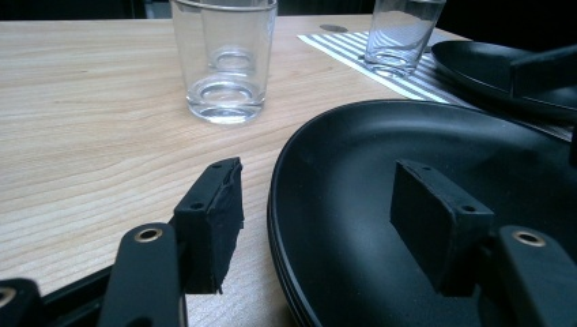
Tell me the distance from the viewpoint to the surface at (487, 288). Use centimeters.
6.0cm
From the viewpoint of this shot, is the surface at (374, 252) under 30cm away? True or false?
true
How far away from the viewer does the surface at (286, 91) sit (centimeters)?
29.0cm
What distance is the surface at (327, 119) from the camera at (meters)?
0.182m
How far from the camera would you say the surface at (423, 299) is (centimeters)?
12.6cm
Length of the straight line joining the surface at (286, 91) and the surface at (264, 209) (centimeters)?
15.6cm
